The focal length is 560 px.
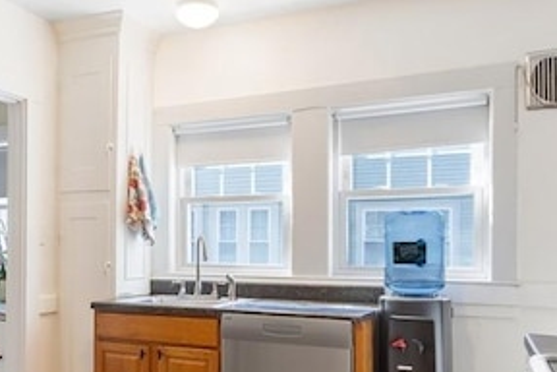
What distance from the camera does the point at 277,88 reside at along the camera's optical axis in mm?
3422

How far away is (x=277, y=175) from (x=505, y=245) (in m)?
1.31

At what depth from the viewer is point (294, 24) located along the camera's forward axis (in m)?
3.43

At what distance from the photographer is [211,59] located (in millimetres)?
3588

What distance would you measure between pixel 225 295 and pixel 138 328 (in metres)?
0.63

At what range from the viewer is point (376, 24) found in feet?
10.8

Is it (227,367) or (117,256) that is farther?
(117,256)

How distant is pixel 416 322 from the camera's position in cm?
264

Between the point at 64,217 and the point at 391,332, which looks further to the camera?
the point at 64,217

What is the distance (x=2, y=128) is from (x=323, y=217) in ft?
8.15

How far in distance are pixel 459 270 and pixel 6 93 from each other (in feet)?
8.67

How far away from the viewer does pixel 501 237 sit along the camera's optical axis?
2.94m

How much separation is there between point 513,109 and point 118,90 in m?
2.12

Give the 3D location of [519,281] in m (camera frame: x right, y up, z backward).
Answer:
(1.15, -0.48, -2.88)

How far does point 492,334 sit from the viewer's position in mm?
2887

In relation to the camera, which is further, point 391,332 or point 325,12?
point 325,12

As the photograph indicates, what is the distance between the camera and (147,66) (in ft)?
11.9

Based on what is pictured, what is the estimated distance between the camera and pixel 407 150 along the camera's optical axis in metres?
3.25

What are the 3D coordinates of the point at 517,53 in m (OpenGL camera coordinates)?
(1.14, 0.62, -3.05)

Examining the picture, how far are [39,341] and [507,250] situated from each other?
2.60 metres

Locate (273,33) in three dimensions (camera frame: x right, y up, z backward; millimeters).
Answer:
(-52, 874, -3473)
